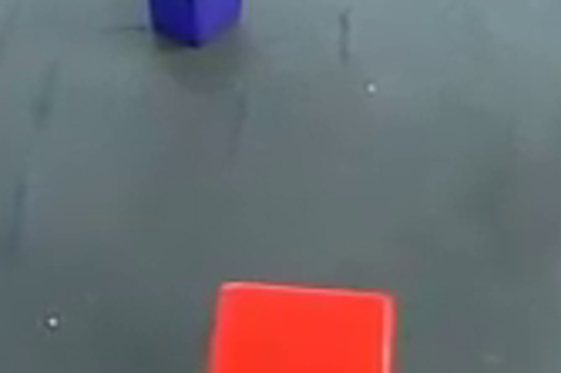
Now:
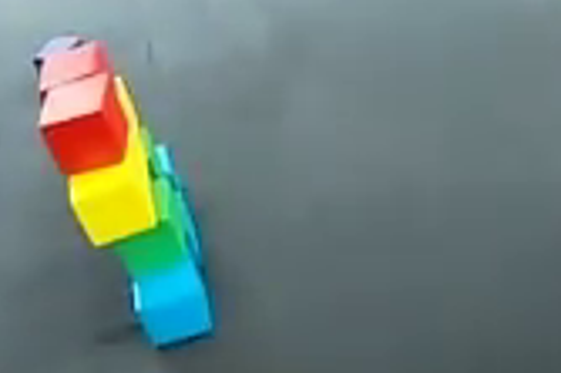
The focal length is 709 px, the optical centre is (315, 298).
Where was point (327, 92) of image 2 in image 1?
out of view
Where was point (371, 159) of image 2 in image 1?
out of view
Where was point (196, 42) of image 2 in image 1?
[423, 42]
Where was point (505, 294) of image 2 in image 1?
out of view
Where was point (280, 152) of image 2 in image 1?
out of view
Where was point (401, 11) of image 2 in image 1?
out of view
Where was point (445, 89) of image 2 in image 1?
out of view
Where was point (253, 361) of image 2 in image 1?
out of view
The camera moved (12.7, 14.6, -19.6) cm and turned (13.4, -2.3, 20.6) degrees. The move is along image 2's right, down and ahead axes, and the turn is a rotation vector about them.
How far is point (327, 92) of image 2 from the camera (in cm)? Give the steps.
In image 1: out of view, so can't triangulate
Depth by eye ≈ 46.6 cm
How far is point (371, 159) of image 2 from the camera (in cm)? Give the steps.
In image 1: out of view, so can't triangulate
Depth by eye ≈ 41.6 cm
